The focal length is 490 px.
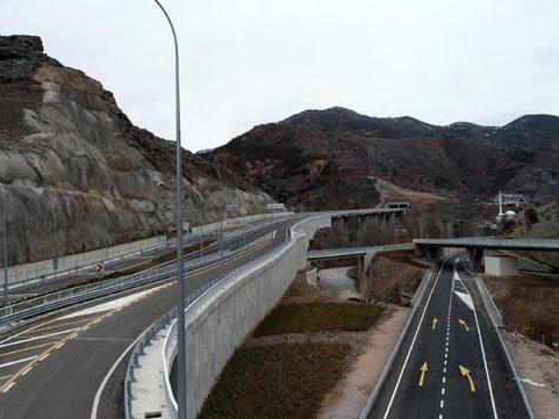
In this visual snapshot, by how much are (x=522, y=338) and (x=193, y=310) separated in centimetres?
3127

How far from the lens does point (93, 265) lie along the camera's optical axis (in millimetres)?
61927

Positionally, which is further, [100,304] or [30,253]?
[30,253]

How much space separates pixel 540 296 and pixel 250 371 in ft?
127

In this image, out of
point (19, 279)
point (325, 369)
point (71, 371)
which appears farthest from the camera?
point (19, 279)

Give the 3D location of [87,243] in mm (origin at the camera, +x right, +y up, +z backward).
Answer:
(-24567, -4320, -62459)

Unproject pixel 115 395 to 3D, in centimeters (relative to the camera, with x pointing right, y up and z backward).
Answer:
(-594, -673, -1769)

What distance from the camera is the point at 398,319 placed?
49.2 m

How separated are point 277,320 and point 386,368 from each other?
49.7 ft

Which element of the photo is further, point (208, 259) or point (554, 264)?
point (554, 264)

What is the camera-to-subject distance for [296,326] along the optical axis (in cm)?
4429

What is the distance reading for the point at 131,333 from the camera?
2716 cm

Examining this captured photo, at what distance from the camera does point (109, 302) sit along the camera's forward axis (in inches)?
1433

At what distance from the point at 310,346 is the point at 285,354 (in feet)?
10.3

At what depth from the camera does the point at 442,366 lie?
34851 millimetres

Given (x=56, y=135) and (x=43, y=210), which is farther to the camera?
(x=56, y=135)

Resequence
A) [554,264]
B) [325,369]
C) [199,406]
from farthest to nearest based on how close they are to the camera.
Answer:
[554,264] → [325,369] → [199,406]

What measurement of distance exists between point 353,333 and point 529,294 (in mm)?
25776

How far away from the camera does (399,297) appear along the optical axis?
75686 millimetres

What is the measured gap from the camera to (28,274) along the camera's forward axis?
165ft

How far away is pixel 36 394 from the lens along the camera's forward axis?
17.4 metres

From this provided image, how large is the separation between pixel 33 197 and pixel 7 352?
36.0m

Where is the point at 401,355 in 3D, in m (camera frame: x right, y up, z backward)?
(9.19, -11.06, -37.60)
